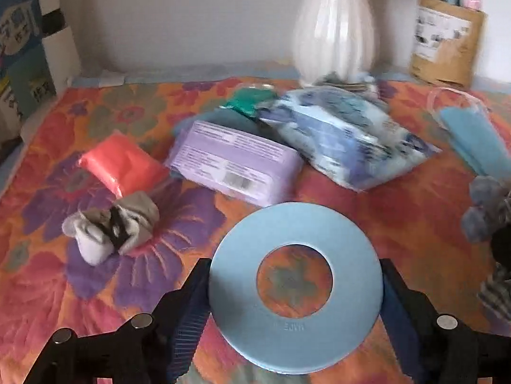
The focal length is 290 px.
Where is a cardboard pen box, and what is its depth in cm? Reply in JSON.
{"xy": [448, 46], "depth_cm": 30.3}
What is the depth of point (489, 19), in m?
0.339
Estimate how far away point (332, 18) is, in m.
0.243
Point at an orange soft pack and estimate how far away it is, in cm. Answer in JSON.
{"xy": [122, 165], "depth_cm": 18.1}
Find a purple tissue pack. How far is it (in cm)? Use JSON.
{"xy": [234, 160], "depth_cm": 18.6}
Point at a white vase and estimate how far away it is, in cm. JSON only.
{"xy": [334, 22], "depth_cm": 24.4}
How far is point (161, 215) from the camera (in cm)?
18.2
